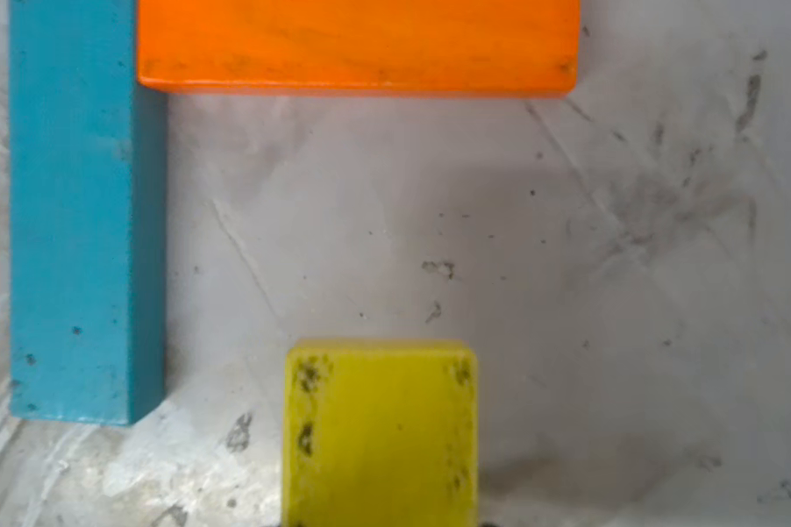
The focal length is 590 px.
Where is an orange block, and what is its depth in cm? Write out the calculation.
Pixel: (412, 14)
Edges: (138, 12), (580, 12)
Span in the image = 580 - 138 = 442 px
Physical span ~ 8.8 cm
Depth = focal length * physical span / span in the image = 590 * 8.8 / 442 = 11.7 cm
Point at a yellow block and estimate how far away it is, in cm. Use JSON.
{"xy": [383, 449], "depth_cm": 8.3}
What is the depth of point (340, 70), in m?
0.117
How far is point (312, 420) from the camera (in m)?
0.083
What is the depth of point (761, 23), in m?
0.120
